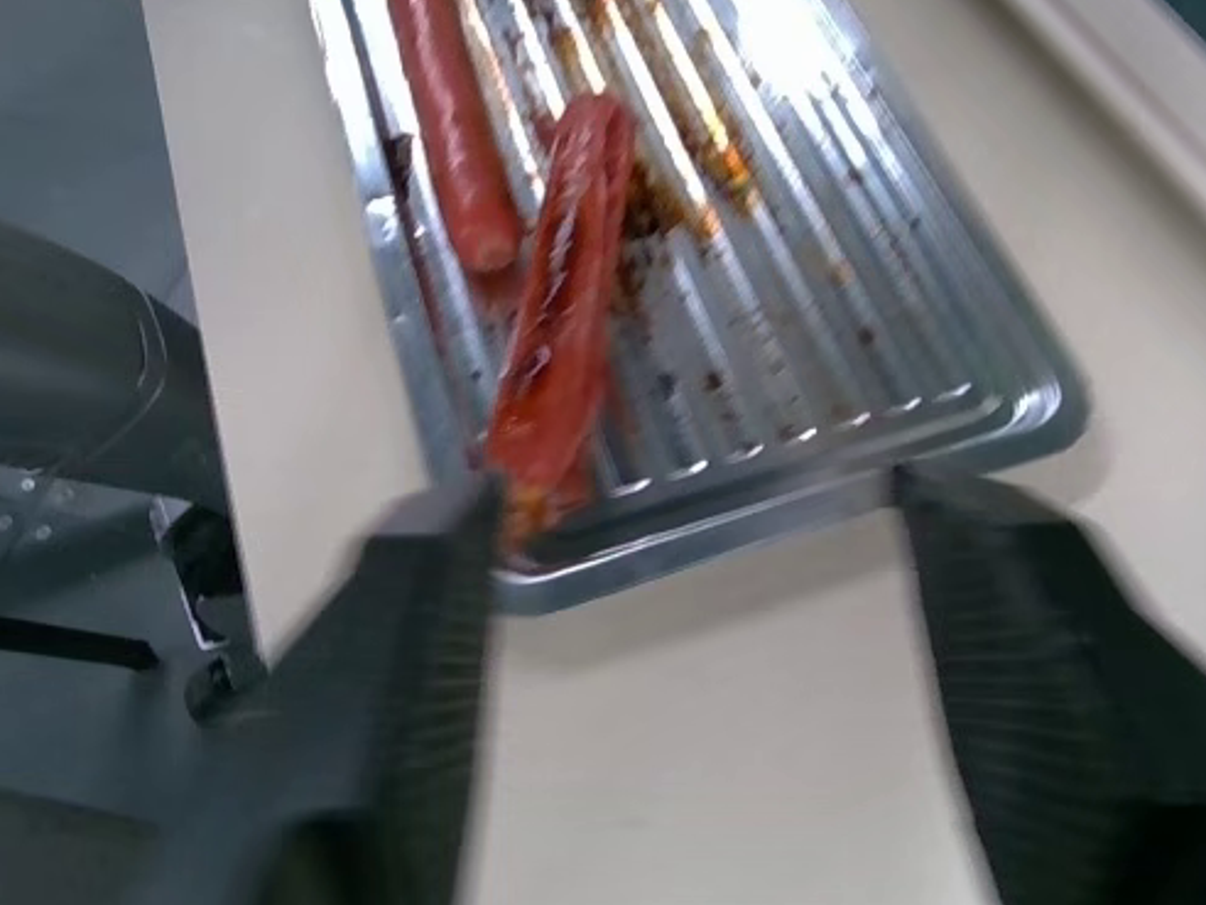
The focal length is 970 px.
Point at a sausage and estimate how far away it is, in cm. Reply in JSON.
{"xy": [481, 217], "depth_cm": 24.9}
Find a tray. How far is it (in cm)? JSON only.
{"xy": [824, 327], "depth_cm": 25.7}
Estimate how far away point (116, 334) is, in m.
0.433
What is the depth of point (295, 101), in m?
0.292
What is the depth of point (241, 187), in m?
0.274
